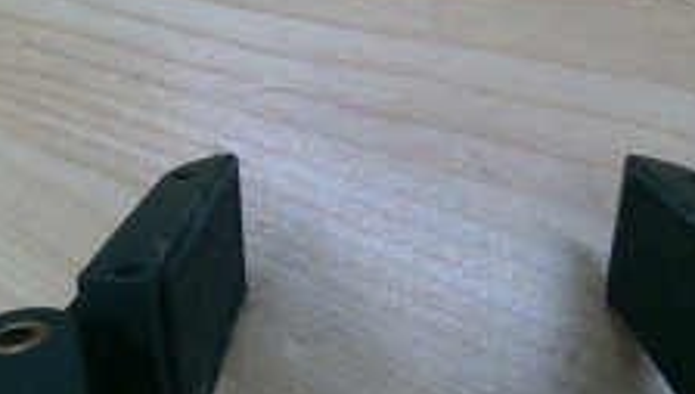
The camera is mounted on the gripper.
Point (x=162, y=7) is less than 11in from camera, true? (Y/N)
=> Y
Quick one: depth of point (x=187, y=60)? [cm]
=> ~13.5cm
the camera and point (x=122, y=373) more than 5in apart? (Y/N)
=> N
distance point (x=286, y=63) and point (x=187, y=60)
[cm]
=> ~2.0cm
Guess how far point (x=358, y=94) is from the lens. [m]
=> ~0.130m
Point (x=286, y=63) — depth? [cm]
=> ~13.4cm
